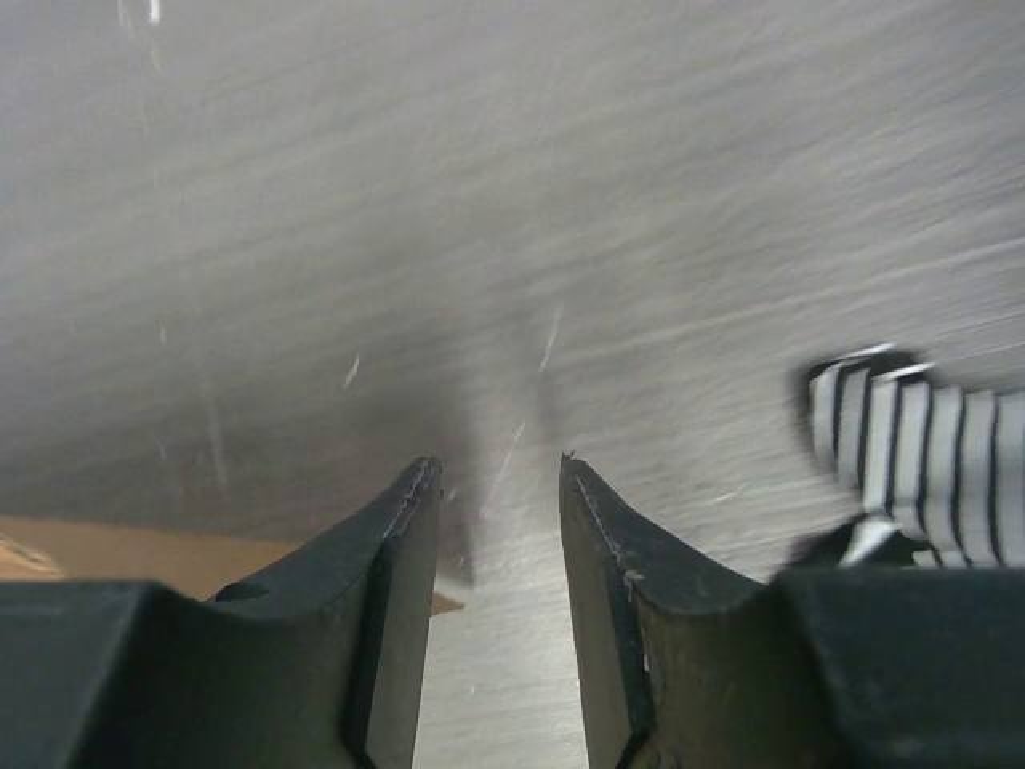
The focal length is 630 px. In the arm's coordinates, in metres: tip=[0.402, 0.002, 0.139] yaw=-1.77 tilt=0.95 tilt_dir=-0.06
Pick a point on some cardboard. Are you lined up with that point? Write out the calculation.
Cardboard: at (197, 564)
Going straight down, the gripper lands at: (552, 451)
Error right in the image ≈ -0.172 m
Error up in the image ≈ -0.055 m
Image right, in the arm's axes = (cos(yaw), sin(yaw)) = (cos(-1.77), sin(-1.77)) = (-0.198, -0.980)
Image up, in the arm's axes = (-sin(yaw), cos(yaw)) = (0.980, -0.198)
Move = error right × image right + error up × image up = -0.172 × (-0.198, -0.980) + (-0.055) × (0.980, -0.198) = (-0.020, 0.179) m
New position = tip + move = (0.402, 0.002) + (-0.020, 0.179) = (0.382, 0.181) m
Length of the move = √((-0.020)² + 0.179²) = 0.180 m
Lined up (within 0.02 m)? 0.180 ≥ 0.02, so no
